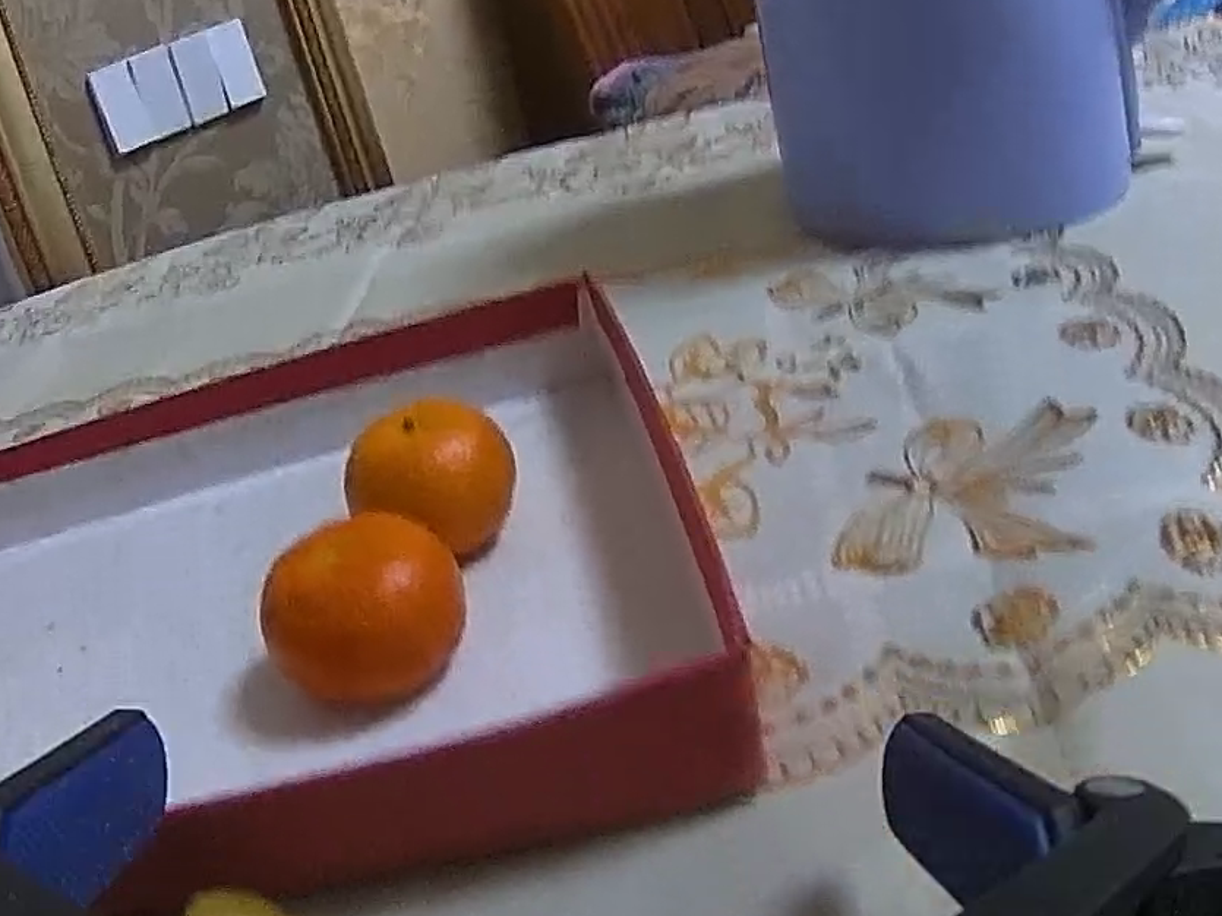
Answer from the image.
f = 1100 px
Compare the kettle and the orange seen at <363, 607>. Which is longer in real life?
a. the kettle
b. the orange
a

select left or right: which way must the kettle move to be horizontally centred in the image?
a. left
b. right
a

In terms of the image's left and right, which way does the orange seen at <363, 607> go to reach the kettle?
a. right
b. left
a

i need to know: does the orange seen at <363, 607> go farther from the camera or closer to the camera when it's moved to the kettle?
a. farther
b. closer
a

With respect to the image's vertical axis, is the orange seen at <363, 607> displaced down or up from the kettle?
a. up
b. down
b

